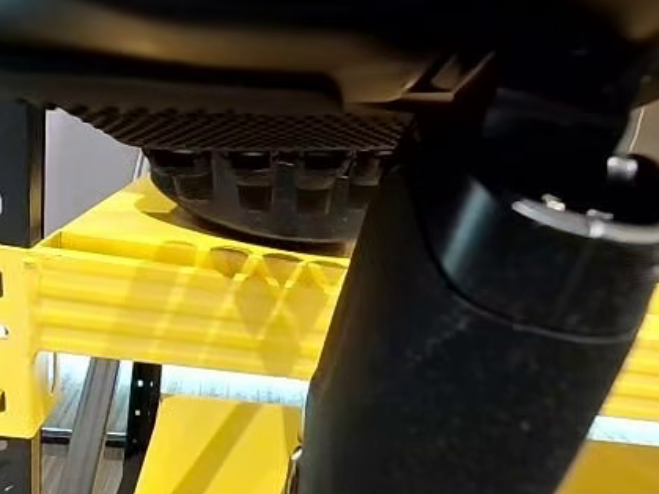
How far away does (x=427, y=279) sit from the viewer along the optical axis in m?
0.062

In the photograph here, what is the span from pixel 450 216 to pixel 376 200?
0.016 m

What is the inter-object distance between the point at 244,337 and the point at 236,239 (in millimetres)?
47

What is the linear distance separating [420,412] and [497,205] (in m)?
0.030

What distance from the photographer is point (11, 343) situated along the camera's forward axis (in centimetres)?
21.6

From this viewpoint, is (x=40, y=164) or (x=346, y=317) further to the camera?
(x=40, y=164)

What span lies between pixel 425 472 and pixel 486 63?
0.182 ft

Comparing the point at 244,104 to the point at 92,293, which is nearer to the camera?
the point at 244,104

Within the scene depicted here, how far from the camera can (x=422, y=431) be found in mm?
67

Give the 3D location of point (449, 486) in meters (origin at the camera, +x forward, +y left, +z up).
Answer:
(0.069, -0.016, -0.034)

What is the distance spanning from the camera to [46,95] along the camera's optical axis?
0.057m

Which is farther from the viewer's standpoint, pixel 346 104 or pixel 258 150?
pixel 258 150

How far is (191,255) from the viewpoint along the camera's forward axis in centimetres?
21.4

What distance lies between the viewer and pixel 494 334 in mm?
61

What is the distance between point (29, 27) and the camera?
0.047 meters

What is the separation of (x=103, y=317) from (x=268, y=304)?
0.252ft

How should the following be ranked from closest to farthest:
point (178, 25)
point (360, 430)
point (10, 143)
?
1. point (178, 25)
2. point (360, 430)
3. point (10, 143)

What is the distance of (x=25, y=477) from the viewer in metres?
0.248

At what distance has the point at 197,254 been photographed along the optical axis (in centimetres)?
21.4

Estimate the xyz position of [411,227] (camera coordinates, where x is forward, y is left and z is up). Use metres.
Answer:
(0.064, -0.011, 0.002)

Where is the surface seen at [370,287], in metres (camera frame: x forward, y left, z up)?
(0.070, -0.006, -0.006)

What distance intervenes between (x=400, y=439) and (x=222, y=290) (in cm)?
15.3

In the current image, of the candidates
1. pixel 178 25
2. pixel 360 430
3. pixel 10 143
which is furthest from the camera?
pixel 10 143
